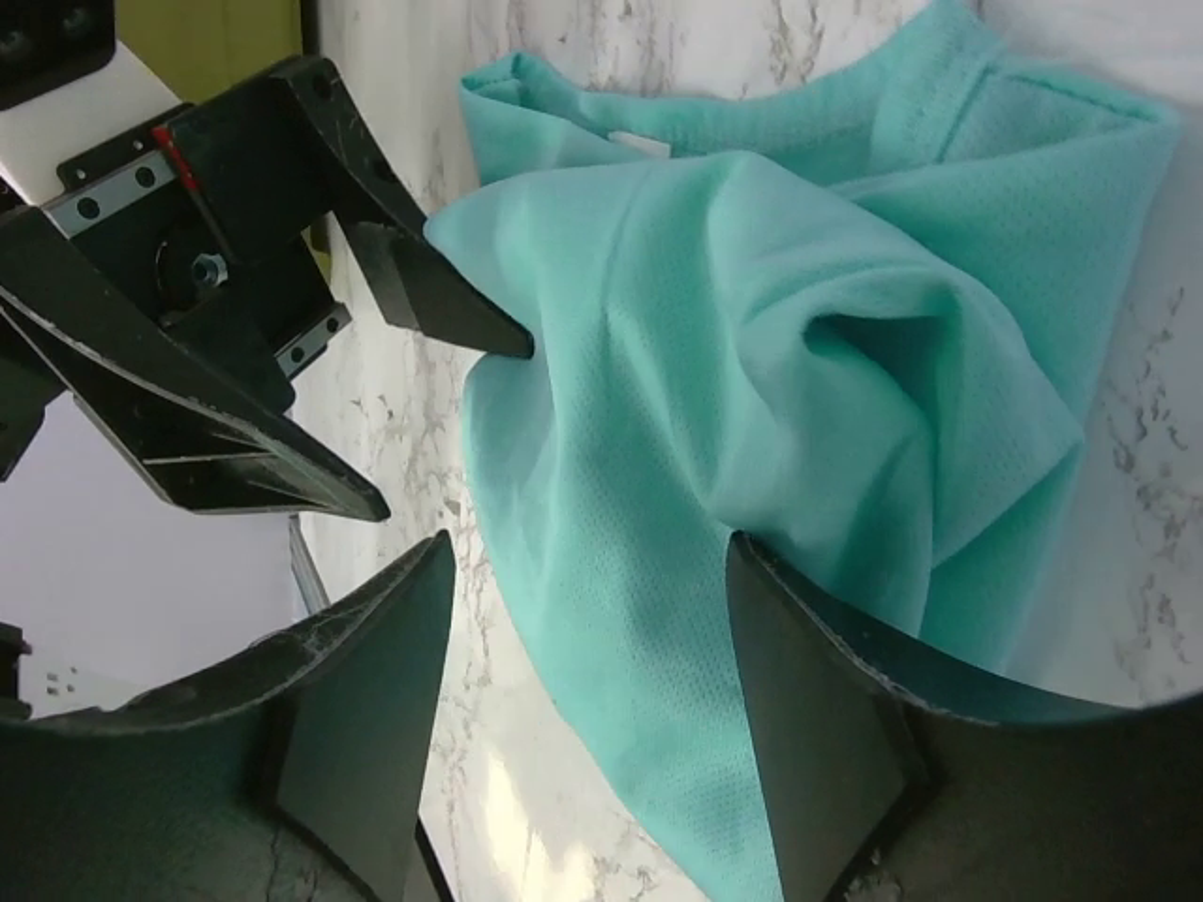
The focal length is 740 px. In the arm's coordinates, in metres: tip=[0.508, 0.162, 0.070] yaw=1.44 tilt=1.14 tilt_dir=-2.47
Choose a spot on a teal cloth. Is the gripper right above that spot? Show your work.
Teal cloth: at (820, 327)
Where the gripper would land: (626, 547)
Gap right in the image ≈ 0.041 m
Gap up in the image ≈ 0.046 m
Image right, in the arm's axes = (cos(yaw), sin(yaw)) = (cos(1.44), sin(1.44)) = (0.130, 0.991)
Image up, in the arm's axes = (-sin(yaw), cos(yaw)) = (-0.991, 0.130)
Move = gap right × image right + gap up × image up = 0.041 × (0.130, 0.991) + 0.046 × (-0.991, 0.130) = (-0.040, 0.047) m
New position = tip + move = (0.508, 0.162) + (-0.040, 0.047) = (0.468, 0.209) m
Length of the move = √((-0.040)² + 0.047²) = 0.062 m
Lined up (within 0.02 m)? 0.062 ≥ 0.02, so no
